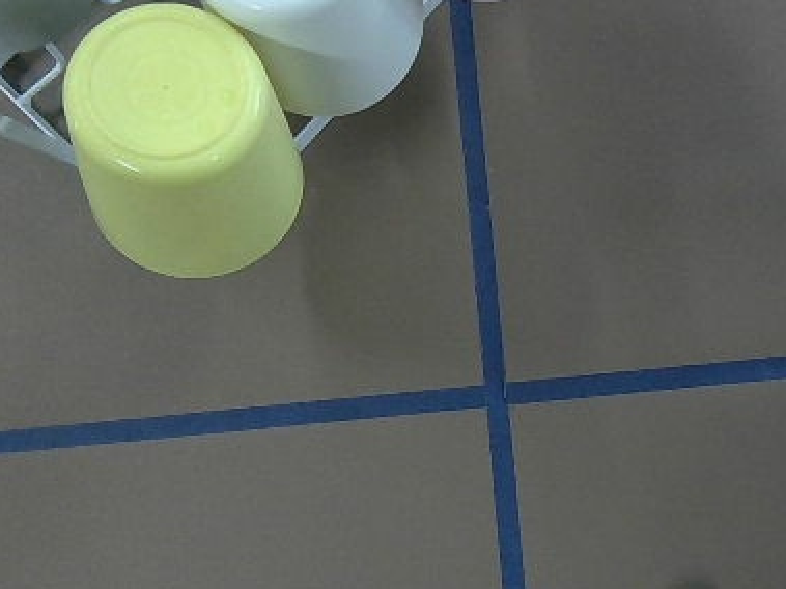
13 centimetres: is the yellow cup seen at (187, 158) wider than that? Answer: No
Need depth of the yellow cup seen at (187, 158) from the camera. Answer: 28.0 centimetres
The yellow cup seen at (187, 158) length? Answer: 9.3 centimetres
